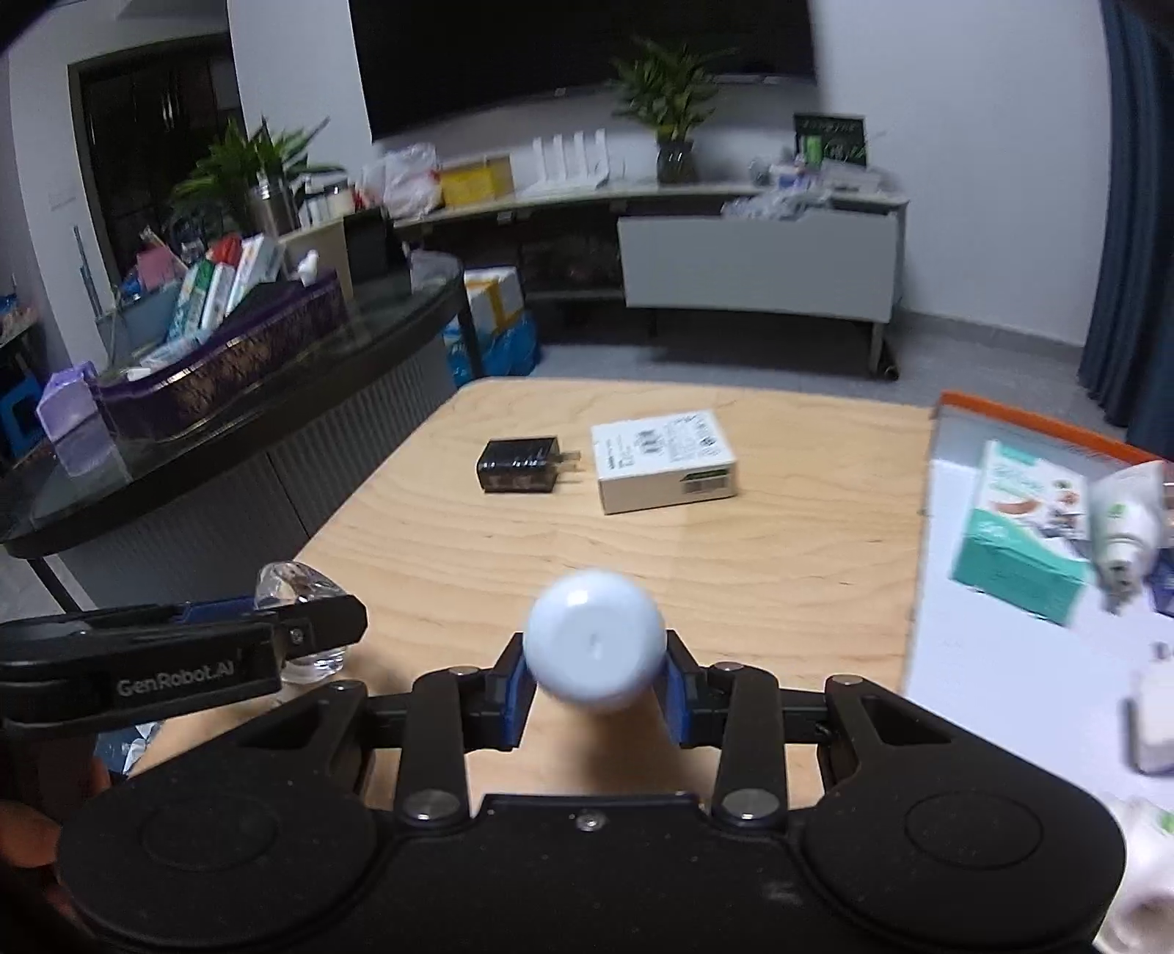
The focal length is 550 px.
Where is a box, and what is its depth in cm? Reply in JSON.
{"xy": [679, 459], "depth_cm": 29.7}
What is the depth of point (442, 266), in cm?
66.6
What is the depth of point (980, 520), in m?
0.216
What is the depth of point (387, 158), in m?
1.265
